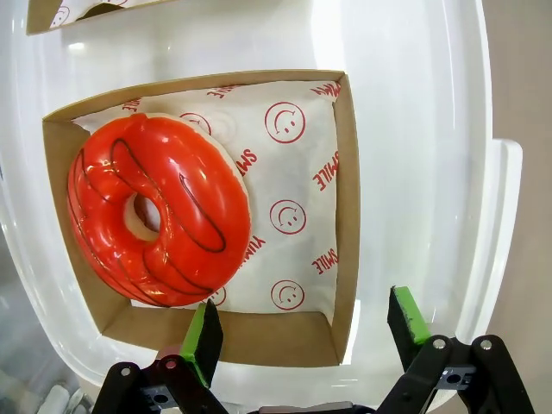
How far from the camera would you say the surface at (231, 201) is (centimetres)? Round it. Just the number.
12
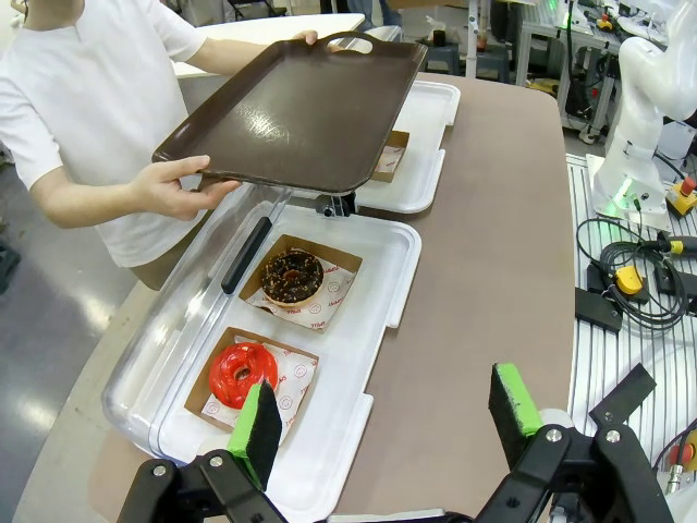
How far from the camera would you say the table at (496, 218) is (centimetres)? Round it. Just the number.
64
